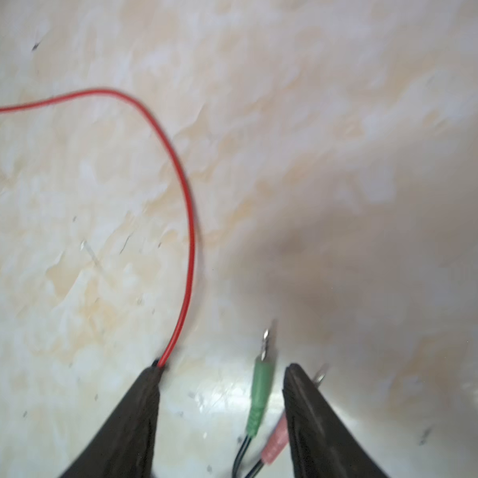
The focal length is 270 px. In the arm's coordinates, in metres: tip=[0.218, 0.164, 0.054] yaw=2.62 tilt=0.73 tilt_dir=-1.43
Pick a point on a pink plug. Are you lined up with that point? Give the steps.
Pink plug: pixel (267, 453)
Spot straight below the gripper: (259, 342)
Offset right in the image ~ 0.003 m
Offset up in the image ~ -0.048 m
Image right, in the arm's axes = (cos(yaw), sin(yaw)) = (cos(2.62), sin(2.62)) = (-0.867, 0.498)
Image up, in the arm's axes = (-sin(yaw), cos(yaw)) = (-0.498, -0.867)
Move = offset right * image right + offset up * image up = 0.003 * (-0.867, 0.498) + (-0.048) * (-0.498, -0.867) = (0.021, 0.043) m
Goal = tip + move = (0.218, 0.164) + (0.021, 0.043) = (0.239, 0.207) m
Length of the move = sqrt(0.021**2 + 0.043**2) = 0.048 m
Lined up (within 0.02 m)? 0.048 >= 0.02, so no
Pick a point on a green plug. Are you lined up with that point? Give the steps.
Green plug: pixel (264, 365)
Spot straight below the gripper: (259, 342)
Offset right in the image ~ 0.003 m
Offset up in the image ~ -0.009 m
Image right, in the arm's axes = (cos(yaw), sin(yaw)) = (cos(2.62), sin(2.62)) = (-0.867, 0.498)
Image up, in the arm's axes = (-sin(yaw), cos(yaw)) = (-0.498, -0.867)
Move = offset right * image right + offset up * image up = 0.003 * (-0.867, 0.498) + (-0.009) * (-0.498, -0.867) = (0.002, 0.009) m
Goal = tip + move = (0.218, 0.164) + (0.002, 0.009) = (0.220, 0.173) m
Length of the move = sqrt(0.002**2 + 0.009**2) = 0.009 m
Lined up (within 0.02 m)? 0.009 < 0.02, so yes
